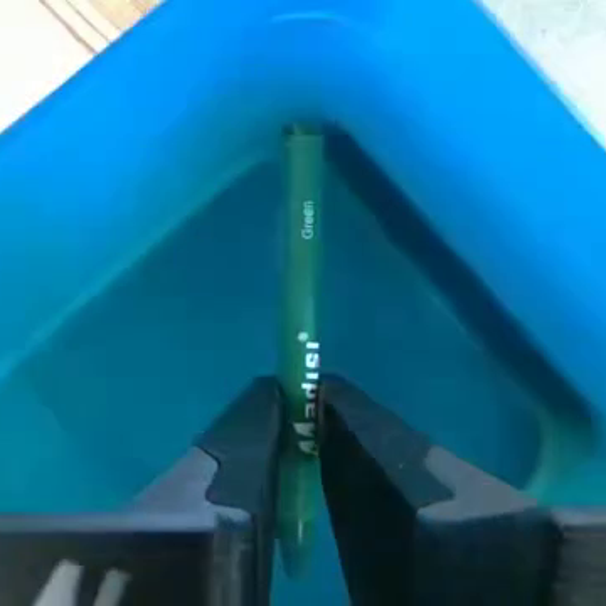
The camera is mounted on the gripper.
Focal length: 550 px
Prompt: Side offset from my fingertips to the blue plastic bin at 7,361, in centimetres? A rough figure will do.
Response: 7 to the left

